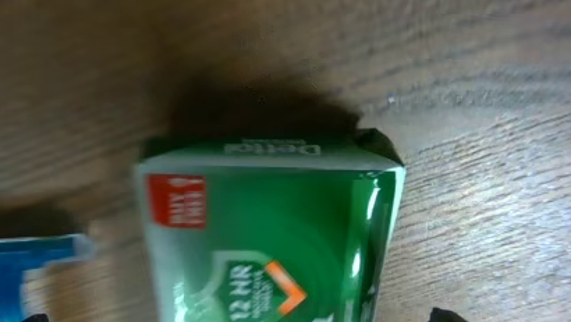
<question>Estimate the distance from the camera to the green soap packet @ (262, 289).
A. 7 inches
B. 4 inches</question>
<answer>B.</answer>
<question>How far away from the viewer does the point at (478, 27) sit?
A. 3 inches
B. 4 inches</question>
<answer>B.</answer>
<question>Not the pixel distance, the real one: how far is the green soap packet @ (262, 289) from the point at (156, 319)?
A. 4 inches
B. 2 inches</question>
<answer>B.</answer>
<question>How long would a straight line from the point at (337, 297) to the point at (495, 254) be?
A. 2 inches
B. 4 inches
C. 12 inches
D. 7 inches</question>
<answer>A.</answer>
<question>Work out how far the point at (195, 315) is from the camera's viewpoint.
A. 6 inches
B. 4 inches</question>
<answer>B.</answer>
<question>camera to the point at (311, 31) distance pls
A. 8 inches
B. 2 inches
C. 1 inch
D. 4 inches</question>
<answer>D.</answer>
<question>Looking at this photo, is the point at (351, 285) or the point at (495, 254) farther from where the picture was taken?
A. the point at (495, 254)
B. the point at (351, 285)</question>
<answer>A.</answer>
